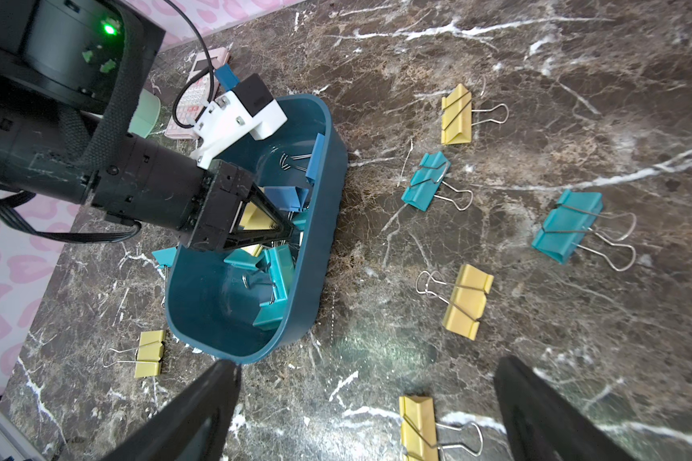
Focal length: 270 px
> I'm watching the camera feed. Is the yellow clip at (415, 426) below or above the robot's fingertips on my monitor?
below
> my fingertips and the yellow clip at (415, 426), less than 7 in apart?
yes
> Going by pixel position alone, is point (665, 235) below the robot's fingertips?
no
